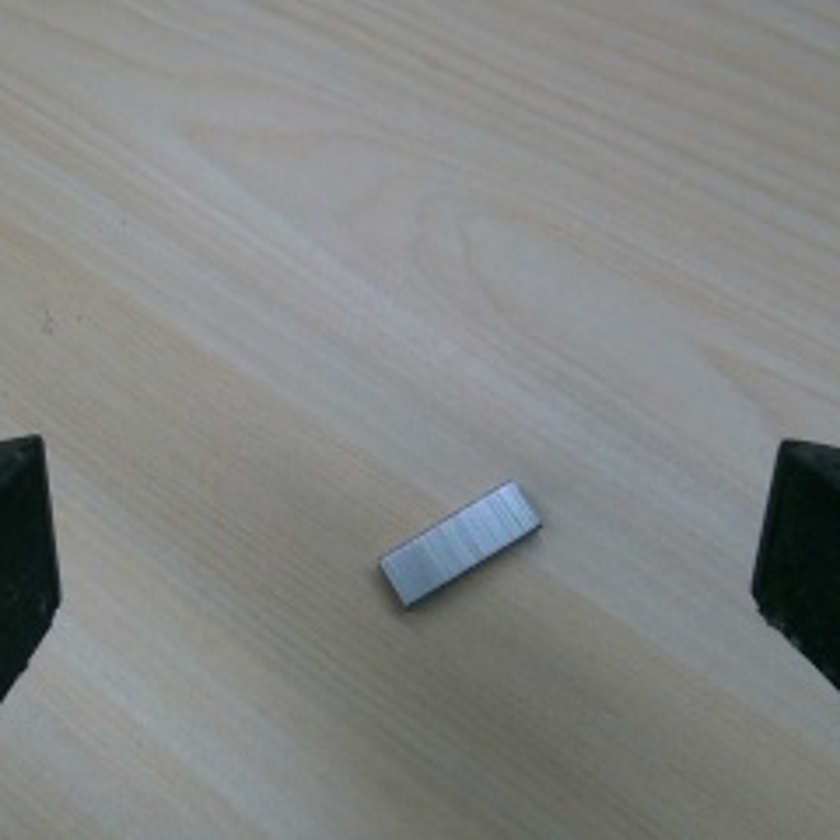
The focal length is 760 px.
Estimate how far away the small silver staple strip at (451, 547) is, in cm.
17.3
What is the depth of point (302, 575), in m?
0.18
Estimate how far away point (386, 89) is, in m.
0.22
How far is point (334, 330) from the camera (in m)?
0.20
